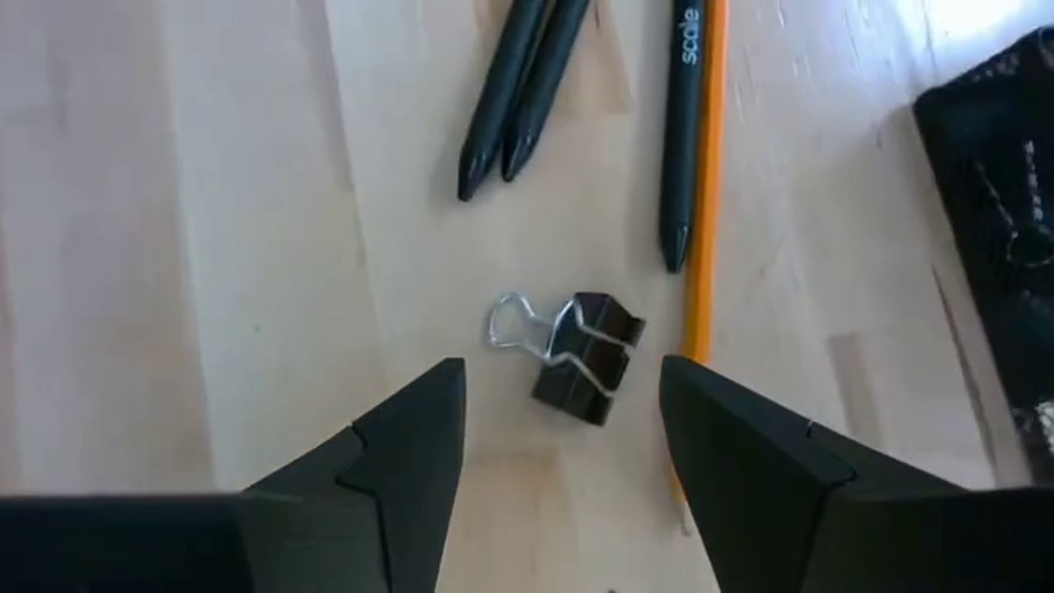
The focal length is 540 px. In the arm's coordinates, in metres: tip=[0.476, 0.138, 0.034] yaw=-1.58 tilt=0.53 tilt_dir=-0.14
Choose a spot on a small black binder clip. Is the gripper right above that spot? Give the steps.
Small black binder clip: at (580, 358)
Going straight down, the gripper lands at: (555, 387)
Error right in the image ≈ 0.006 m
Error up in the image ≈ 0.008 m
Image right, in the arm's axes = (cos(yaw), sin(yaw)) = (cos(-1.58), sin(-1.58)) = (-0.009, -1.000)
Image up, in the arm's axes = (-sin(yaw), cos(yaw)) = (1.000, -0.009)
Move = error right × image right + error up × image up = 0.006 × (-0.009, -1.000) + 0.008 × (1.000, -0.009) = (0.008, -0.006) m
New position = tip + move = (0.476, 0.138) + (0.008, -0.006) = (0.484, 0.132) m
Distance to move = √(0.008² + (-0.006)²) = 0.010 m
Lined up (within 0.02 m)? 0.010 < 0.02, so yes
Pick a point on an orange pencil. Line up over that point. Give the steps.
Orange pencil: at (707, 198)
Going straight down, the gripper lands at: (555, 387)
Error right in the image ≈ 0.046 m
Error up in the image ≈ 0.056 m
Image right, in the arm's axes = (cos(yaw), sin(yaw)) = (cos(-1.58), sin(-1.58)) = (-0.009, -1.000)
Image up, in the arm's axes = (-sin(yaw), cos(yaw)) = (1.000, -0.009)
Move = error right × image right + error up × image up = 0.046 × (-0.009, -1.000) + 0.056 × (1.000, -0.009) = (0.056, -0.047) m
New position = tip + move = (0.476, 0.138) + (0.056, -0.047) = (0.532, 0.091) m
Distance to move = √(0.056² + (-0.047)²) = 0.073 m
Lined up to begin with (within 0.02 m)? 0.073 ≥ 0.02, so no
